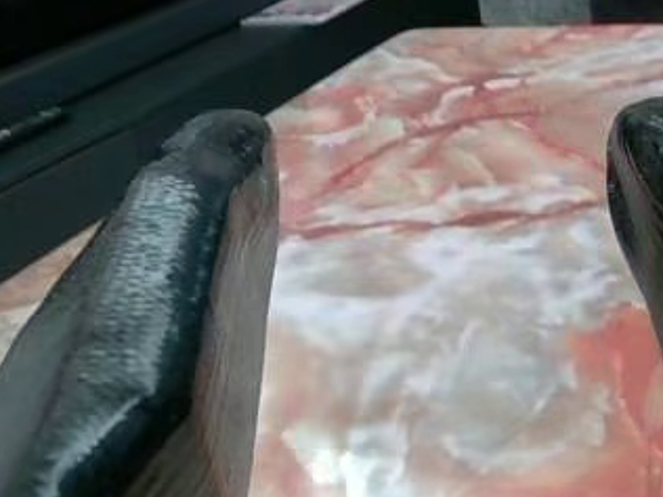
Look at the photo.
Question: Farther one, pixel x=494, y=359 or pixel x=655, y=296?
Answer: Pixel x=494, y=359.

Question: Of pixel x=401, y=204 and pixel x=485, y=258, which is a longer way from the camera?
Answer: Pixel x=401, y=204.

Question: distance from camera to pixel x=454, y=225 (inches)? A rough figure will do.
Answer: 18 inches.

